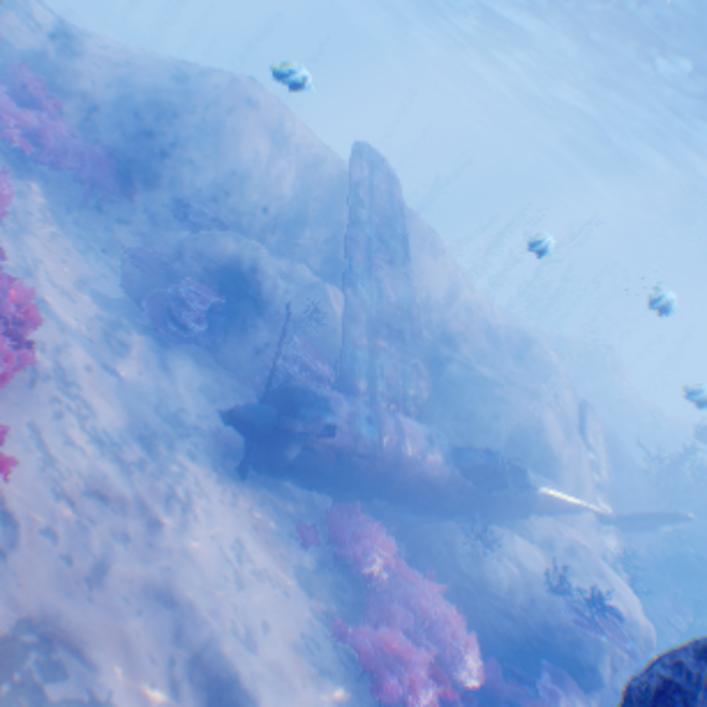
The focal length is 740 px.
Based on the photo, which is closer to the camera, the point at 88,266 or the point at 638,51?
the point at 88,266

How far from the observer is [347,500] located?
11.5 meters

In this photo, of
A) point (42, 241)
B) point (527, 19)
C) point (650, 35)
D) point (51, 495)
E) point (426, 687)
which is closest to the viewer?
point (51, 495)

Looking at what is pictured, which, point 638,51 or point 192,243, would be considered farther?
point 638,51

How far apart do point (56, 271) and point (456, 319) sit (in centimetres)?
1032

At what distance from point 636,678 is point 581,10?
26467 mm

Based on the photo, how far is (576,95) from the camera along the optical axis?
37.1 meters

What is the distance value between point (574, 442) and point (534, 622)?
4.79 m

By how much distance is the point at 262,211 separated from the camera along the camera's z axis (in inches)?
622

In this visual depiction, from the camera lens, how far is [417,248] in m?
18.1

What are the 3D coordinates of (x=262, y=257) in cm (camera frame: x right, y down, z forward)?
(-172, -189, 1396)

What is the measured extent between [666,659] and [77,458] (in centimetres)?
583

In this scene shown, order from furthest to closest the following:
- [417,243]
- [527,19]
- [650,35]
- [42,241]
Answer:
1. [527,19]
2. [650,35]
3. [417,243]
4. [42,241]

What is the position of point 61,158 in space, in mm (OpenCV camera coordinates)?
(-5116, -3477, 12713)

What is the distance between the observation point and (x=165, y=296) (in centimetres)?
1284

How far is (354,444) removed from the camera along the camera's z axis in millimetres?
10936

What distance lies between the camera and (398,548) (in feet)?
41.1

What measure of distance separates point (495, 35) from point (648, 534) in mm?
28210

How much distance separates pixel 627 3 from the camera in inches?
888

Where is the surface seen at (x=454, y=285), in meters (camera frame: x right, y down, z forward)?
(2.59, -1.85, 18.86)

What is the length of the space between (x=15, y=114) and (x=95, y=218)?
2.17 m

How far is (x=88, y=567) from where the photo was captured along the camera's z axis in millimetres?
6730

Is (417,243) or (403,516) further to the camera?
(417,243)
